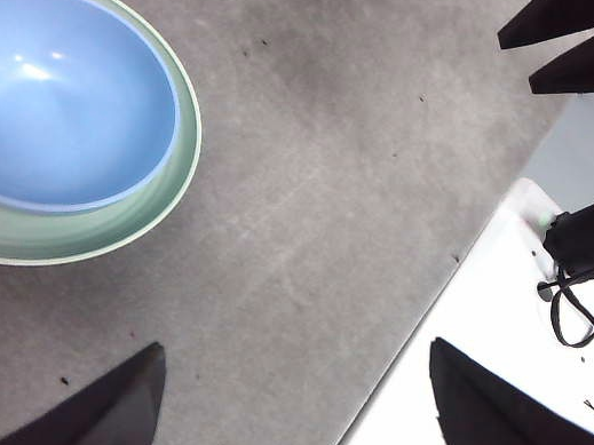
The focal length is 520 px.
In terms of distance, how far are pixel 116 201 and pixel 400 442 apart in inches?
10.01

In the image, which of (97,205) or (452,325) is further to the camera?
(452,325)

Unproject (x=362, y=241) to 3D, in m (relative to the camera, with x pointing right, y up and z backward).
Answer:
(0.052, -0.016, -0.416)

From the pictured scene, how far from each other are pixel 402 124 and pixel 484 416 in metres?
0.420

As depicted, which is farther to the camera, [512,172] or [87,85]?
[512,172]

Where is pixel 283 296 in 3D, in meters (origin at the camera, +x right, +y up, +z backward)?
(-0.010, -0.053, -0.367)

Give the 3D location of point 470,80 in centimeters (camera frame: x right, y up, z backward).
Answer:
(18.6, 15.2, -55.9)

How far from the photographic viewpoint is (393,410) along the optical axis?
37.5cm

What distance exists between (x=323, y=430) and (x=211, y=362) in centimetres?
9.0

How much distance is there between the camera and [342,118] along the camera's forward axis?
452 millimetres

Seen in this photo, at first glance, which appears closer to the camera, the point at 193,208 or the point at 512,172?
the point at 193,208

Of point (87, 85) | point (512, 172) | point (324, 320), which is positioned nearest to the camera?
point (87, 85)

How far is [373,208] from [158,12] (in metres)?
0.226

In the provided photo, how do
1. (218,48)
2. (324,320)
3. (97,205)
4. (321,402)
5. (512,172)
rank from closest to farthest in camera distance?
1. (97,205)
2. (321,402)
3. (324,320)
4. (218,48)
5. (512,172)

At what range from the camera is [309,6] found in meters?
0.480

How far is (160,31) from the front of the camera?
391 mm

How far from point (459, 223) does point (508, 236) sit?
0.198 feet

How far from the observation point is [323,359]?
36.4 centimetres

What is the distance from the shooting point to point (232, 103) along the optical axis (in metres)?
0.402

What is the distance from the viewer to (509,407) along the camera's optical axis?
8.7 centimetres

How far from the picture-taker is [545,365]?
0.460 metres

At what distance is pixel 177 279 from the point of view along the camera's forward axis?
337 millimetres

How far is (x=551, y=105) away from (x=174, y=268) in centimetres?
49.6
